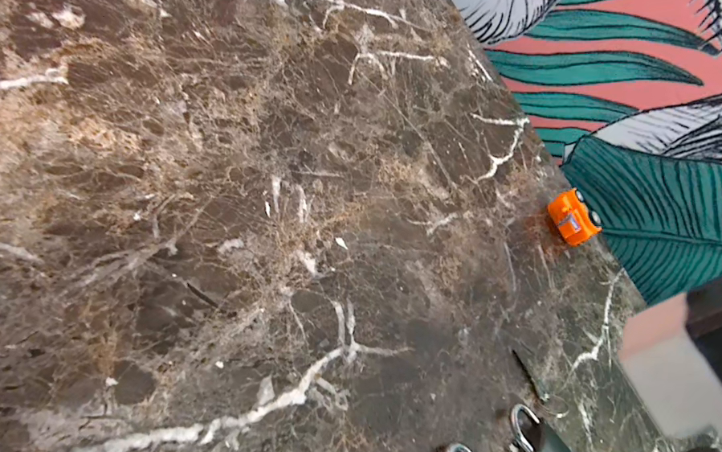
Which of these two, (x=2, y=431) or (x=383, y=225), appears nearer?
(x=2, y=431)

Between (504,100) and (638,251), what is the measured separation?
0.780 ft

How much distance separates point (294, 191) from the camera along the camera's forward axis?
1.015 ft

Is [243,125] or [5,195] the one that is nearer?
[5,195]

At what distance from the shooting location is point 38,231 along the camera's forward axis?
0.204 metres

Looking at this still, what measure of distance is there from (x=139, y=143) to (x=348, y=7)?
10.08 inches

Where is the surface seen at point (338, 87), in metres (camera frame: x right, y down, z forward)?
(-0.018, -0.092, 0.390)

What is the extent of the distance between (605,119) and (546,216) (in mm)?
191

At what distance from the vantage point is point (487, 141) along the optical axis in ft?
1.663

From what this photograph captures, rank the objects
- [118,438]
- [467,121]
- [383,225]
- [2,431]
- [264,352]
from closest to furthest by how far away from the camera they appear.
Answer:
1. [2,431]
2. [118,438]
3. [264,352]
4. [383,225]
5. [467,121]

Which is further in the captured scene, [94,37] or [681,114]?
[681,114]

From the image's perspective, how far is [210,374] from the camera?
224 millimetres

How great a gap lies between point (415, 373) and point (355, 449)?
65 millimetres

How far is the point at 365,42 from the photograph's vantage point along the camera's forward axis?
0.447 m

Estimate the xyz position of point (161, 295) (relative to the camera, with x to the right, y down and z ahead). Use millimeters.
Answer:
(-87, 28, 226)

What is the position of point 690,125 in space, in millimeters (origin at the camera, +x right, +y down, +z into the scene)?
(340, -96, 593)

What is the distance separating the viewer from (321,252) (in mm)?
301

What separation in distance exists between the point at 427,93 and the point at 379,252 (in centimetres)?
19.2

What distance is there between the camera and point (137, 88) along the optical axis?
271mm

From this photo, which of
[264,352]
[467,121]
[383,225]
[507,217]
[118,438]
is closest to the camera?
[118,438]

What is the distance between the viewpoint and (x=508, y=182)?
0.500 meters

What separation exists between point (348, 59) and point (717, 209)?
1.430 ft

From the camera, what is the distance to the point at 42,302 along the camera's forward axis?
0.633 feet
